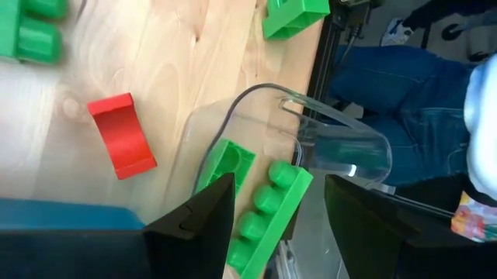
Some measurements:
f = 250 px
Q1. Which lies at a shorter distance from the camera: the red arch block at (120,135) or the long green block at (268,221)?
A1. the red arch block

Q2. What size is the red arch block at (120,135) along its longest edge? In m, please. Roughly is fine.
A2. 0.06 m

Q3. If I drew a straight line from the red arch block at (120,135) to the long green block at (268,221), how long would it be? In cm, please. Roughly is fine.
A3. 16 cm

